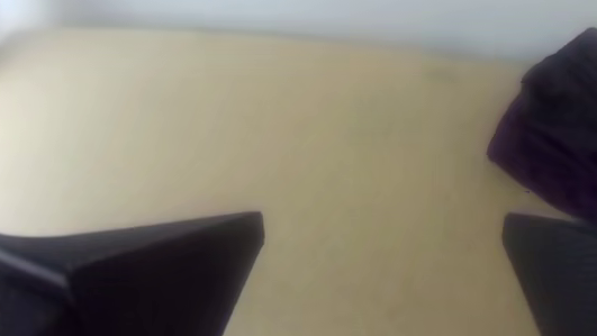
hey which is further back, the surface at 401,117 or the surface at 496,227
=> the surface at 401,117
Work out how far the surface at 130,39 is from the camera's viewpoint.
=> 529 mm
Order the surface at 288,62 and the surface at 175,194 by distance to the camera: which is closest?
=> the surface at 175,194
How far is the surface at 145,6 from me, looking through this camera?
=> 659 mm
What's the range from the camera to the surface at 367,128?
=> 354 mm
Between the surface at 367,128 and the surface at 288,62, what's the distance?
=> 142 mm
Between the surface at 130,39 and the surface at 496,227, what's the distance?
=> 541 mm
